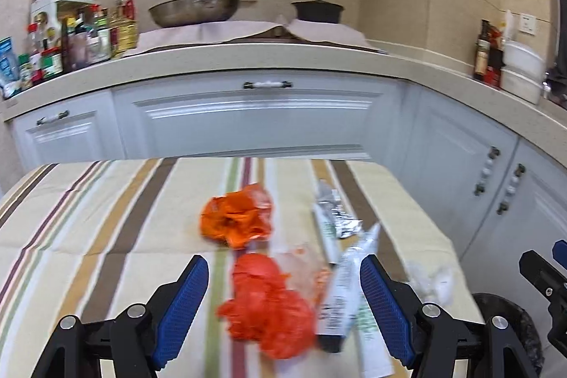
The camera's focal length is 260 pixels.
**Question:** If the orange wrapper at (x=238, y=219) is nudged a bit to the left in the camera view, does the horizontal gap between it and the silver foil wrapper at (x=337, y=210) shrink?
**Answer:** No

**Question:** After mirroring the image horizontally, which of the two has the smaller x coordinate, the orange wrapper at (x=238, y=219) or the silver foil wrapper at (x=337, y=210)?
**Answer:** The silver foil wrapper

